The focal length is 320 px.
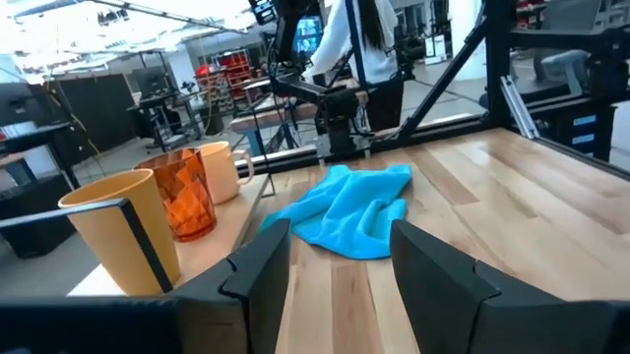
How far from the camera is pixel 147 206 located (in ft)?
1.015

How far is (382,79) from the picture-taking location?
698 mm

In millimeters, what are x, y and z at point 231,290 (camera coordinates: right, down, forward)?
(-17, 22, 62)

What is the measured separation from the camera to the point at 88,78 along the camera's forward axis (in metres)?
4.236

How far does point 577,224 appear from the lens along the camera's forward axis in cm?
36.6

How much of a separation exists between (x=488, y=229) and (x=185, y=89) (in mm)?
4958

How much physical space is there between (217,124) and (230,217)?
463.3 centimetres

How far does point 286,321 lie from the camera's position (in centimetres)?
32.9

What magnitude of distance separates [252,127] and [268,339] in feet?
5.573

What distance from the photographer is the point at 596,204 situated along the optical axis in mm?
393

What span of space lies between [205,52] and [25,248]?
317.4 cm

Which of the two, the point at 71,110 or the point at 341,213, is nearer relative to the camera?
the point at 341,213

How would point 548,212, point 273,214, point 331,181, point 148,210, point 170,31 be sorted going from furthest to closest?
point 170,31
point 331,181
point 273,214
point 548,212
point 148,210

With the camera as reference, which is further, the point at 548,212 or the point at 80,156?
the point at 80,156

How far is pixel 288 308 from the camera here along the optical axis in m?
0.344

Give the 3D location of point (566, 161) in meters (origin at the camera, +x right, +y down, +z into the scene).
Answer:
(0.404, -0.030, 0.511)

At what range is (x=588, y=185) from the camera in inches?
17.13
